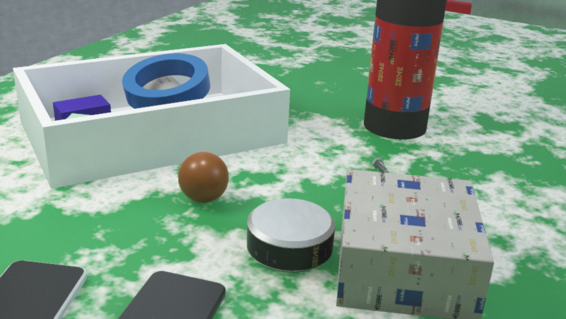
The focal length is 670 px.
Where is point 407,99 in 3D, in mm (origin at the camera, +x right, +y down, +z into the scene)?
(163, -78, 872)

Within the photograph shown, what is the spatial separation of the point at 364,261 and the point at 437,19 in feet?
1.316

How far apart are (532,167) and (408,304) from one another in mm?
359

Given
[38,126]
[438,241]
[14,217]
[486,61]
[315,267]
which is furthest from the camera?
[486,61]

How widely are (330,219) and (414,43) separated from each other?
30.5 cm

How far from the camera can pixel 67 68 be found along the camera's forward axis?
88.4 cm

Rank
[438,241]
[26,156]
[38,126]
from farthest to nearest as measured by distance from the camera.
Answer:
[26,156]
[38,126]
[438,241]

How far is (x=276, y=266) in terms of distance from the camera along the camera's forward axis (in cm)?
61.8

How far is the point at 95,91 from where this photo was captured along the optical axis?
91.6 centimetres

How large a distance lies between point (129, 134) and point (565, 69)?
0.824 meters

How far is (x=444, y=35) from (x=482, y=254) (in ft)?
2.919

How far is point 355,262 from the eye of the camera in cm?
55.9

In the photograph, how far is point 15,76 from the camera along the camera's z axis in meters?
0.851

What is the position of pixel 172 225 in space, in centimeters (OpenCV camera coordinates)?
(-11.3, 6.8, 68.5)

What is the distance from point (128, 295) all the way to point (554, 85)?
83.4cm

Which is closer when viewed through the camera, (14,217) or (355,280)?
(355,280)

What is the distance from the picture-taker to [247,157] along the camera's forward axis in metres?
0.829

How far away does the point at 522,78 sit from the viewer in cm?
114.2

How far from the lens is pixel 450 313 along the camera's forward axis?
0.571 meters

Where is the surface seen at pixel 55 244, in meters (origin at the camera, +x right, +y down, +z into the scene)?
(-0.221, 0.082, 0.646)

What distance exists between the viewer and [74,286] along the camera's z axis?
0.578 m

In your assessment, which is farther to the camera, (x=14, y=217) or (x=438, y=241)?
(x=14, y=217)
